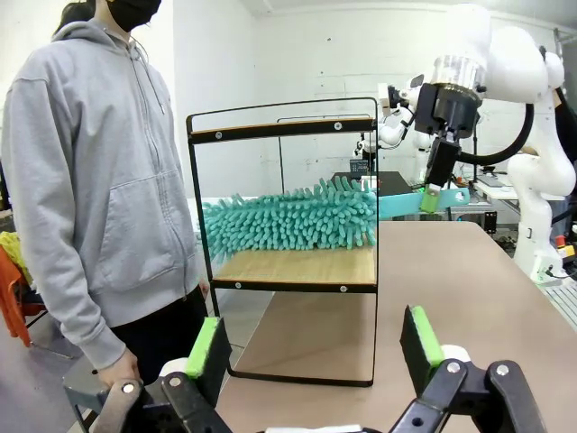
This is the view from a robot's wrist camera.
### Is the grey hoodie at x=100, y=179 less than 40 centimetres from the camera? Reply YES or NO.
NO

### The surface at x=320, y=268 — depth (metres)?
The camera is 0.399 metres from the surface at x=320, y=268.

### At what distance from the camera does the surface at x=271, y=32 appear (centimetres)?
The surface at x=271, y=32 sits about 323.5 centimetres away.

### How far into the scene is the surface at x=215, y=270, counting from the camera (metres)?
Maybe 0.418 metres.

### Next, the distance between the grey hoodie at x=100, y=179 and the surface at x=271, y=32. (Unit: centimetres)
Around 340.9 centimetres.

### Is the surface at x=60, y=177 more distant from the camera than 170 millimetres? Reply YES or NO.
YES

